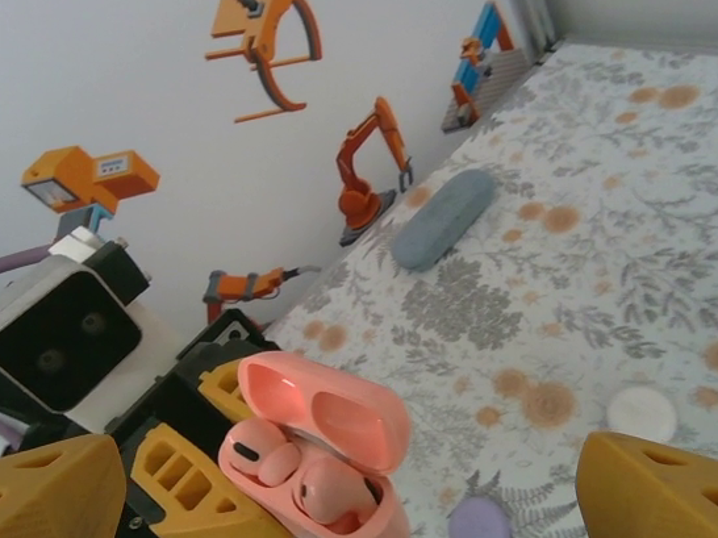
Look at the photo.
- Say the depth of the point at column 268, row 197.
(A) 105 cm (B) 150 cm (C) 214 cm (D) 74 cm
- (D) 74 cm
- Say the depth of the point at column 94, row 370.
(A) 19 cm (B) 37 cm
- (A) 19 cm
- Say the depth of the point at column 462, row 209.
(A) 21 cm (B) 64 cm (C) 37 cm
- (B) 64 cm
- Say the depth of the point at column 513, row 67.
(A) 133 cm (B) 86 cm (C) 205 cm
- (B) 86 cm
